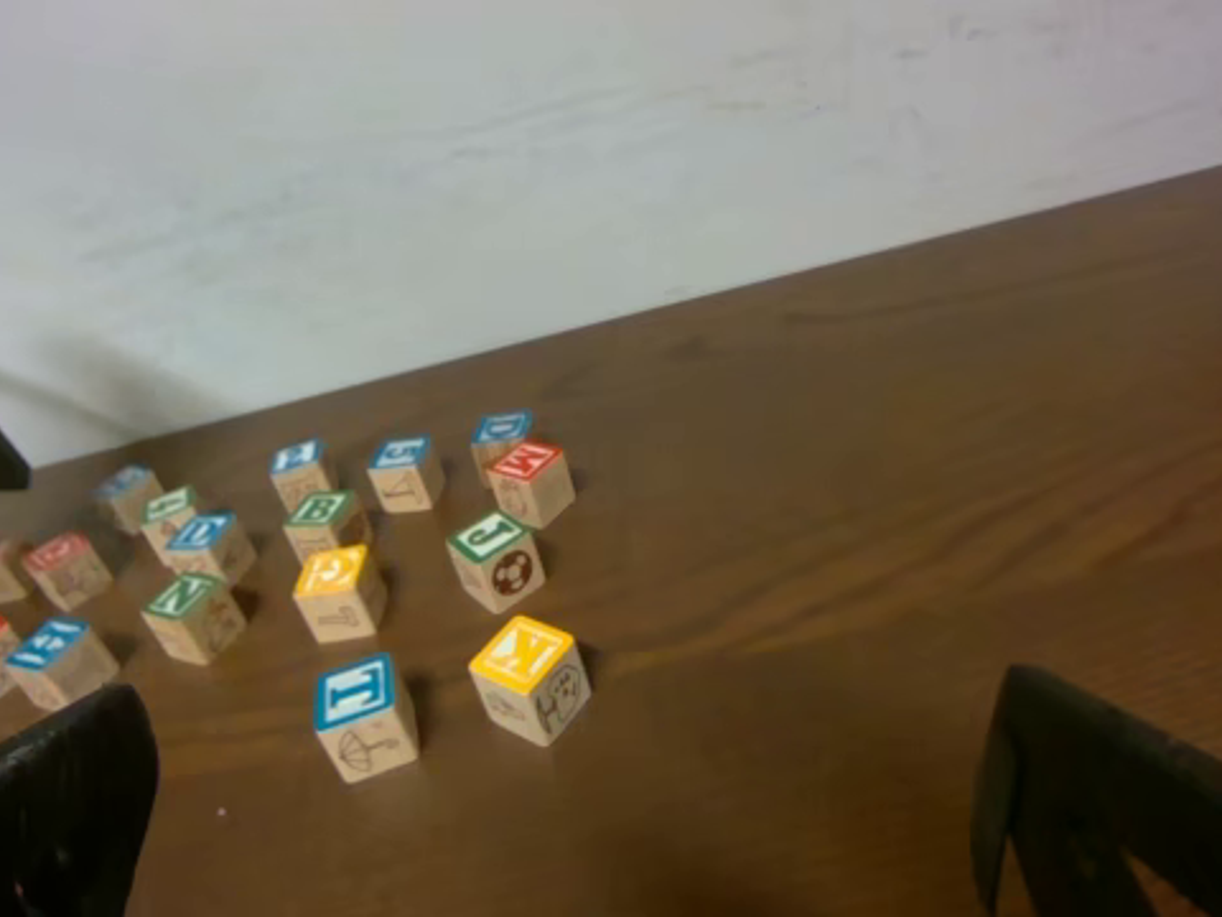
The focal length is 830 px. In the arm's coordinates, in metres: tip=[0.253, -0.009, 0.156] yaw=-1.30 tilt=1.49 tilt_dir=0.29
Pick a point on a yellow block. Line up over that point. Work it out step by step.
Yellow block: pixel (530, 645)
Where the gripper would land: below the picture
Gap right in the picture: about -0.042 m
Gap up in the picture: about 0.164 m
Picture right, in the arm's axes = (cos(yaw), sin(yaw)) = (cos(-1.30), sin(-1.30)) = (0.267, -0.964)
Picture up, in the arm's axes = (-sin(yaw), cos(yaw)) = (0.964, 0.267)
Move = gap right * picture right + gap up * picture up = -0.042 * (0.267, -0.964) + 0.164 * (0.964, 0.267) = (0.147, 0.084) m
New position = tip + move = (0.253, -0.009) + (0.147, 0.084) = (0.400, 0.075) m
Length of the move = sqrt(0.147^2 + 0.084^2) = 0.169 m
Lined up before the move (within 0.02 m)? 0.169 >= 0.02, so no
